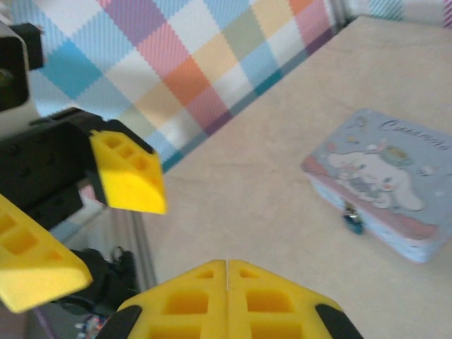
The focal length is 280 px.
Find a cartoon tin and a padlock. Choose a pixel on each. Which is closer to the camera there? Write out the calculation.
Cartoon tin: pixel (395, 170), depth ≈ 31.8 cm
Padlock: pixel (351, 219), depth ≈ 35.8 cm
Comparison: 31.8 < 35.8
Answer: cartoon tin
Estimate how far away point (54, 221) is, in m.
0.187
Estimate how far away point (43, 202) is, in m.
0.177
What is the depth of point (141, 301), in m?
0.065
